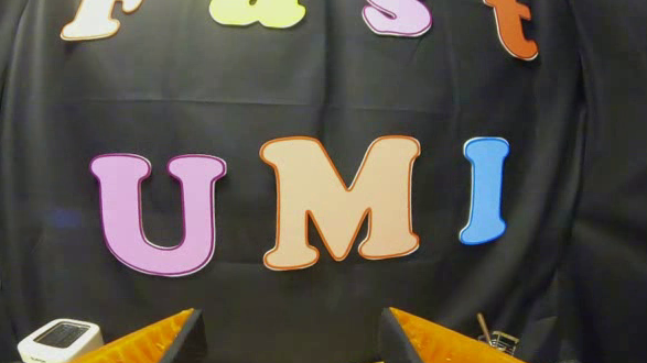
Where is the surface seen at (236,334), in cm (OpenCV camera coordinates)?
(-19.2, 40.8, 72.7)

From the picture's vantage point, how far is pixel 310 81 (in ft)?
2.395

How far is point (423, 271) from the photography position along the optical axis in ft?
2.564

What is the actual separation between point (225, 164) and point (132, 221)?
25.5 centimetres

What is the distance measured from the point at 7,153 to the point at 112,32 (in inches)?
17.54

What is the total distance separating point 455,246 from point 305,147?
1.458 ft

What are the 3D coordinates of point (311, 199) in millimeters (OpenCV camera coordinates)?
(-25, 43, 726)

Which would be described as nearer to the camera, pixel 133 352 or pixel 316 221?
pixel 133 352

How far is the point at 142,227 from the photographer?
691 mm

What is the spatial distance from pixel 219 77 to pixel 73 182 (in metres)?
0.442

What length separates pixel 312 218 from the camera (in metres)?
0.731

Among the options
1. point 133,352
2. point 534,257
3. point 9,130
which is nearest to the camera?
point 133,352

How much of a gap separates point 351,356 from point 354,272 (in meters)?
0.266

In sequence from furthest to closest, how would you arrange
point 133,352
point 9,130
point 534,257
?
1. point 534,257
2. point 9,130
3. point 133,352

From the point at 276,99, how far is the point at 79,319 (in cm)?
78.2

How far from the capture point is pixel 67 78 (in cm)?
65.4

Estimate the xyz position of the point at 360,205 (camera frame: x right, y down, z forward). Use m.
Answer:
(0.080, 0.057, 0.741)

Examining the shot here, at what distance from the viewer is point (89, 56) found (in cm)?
66.1

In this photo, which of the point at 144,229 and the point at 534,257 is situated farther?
the point at 534,257

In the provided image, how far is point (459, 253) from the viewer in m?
0.794

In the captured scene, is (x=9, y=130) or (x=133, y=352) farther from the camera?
(x=9, y=130)

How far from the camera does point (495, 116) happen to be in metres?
0.807

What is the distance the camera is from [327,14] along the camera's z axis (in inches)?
29.37
